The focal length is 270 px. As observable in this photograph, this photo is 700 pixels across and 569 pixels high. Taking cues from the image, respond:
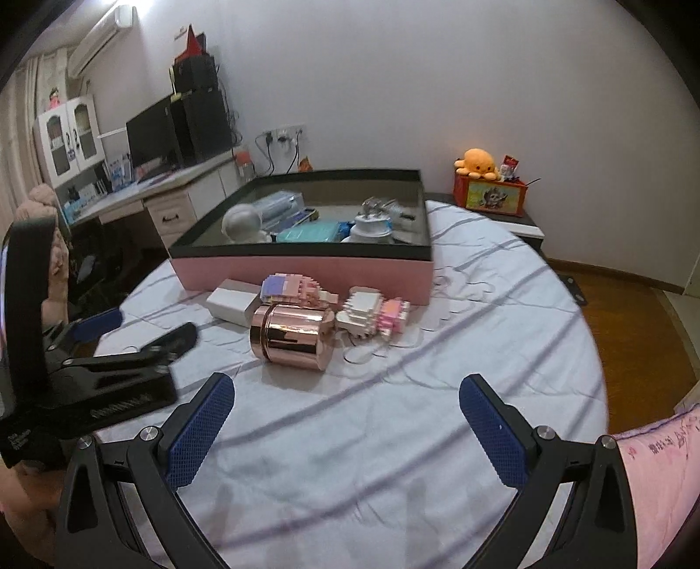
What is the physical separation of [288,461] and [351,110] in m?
1.359

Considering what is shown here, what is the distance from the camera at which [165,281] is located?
0.306 m

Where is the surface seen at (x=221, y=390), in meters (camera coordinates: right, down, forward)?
(-0.049, 0.036, 0.095)

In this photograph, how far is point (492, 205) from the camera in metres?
1.024

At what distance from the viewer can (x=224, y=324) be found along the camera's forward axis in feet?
0.782

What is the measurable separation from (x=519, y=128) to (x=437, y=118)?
42.7cm

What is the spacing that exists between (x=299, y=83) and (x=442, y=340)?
137.2cm

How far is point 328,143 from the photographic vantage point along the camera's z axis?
3.920 ft

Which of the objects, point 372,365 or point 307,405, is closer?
point 307,405

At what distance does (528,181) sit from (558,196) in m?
0.225

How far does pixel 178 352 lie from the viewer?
140mm

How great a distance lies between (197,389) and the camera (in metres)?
0.184

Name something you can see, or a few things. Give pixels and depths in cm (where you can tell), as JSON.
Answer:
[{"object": "small white box", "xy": [231, 302], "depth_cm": 23.0}, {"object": "wooden floor", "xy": [634, 328]}, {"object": "rose-gold metal tin", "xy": [290, 337], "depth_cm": 17.6}, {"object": "white-and-pink brick model", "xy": [376, 315], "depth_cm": 20.6}, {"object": "monitor", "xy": [152, 136], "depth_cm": 106.4}, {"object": "pastel brick model", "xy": [297, 289], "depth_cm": 20.1}]

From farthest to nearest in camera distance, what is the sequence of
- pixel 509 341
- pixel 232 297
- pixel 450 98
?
pixel 450 98, pixel 232 297, pixel 509 341

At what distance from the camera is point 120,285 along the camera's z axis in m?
1.534

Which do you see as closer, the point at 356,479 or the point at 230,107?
the point at 356,479

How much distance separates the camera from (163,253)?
1.939 m

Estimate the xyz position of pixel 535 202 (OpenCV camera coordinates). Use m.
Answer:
(1.041, -0.529, 1.133)
